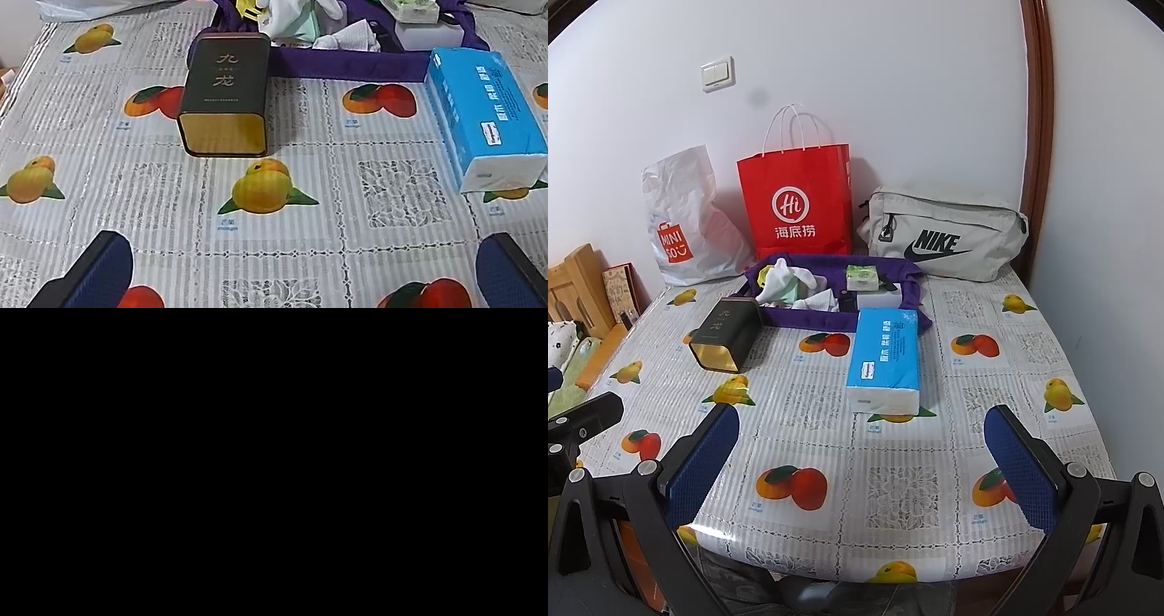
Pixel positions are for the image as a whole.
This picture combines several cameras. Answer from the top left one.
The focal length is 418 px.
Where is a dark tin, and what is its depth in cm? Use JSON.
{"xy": [227, 94], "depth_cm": 37.1}
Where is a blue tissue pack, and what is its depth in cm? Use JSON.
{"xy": [485, 117], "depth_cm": 36.6}
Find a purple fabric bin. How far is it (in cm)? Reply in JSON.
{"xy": [353, 63], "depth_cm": 46.7}
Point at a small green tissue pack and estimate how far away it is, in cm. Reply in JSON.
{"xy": [411, 5], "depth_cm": 47.8}
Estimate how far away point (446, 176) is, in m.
0.392
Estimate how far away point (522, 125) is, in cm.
36.1
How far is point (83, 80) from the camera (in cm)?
47.4
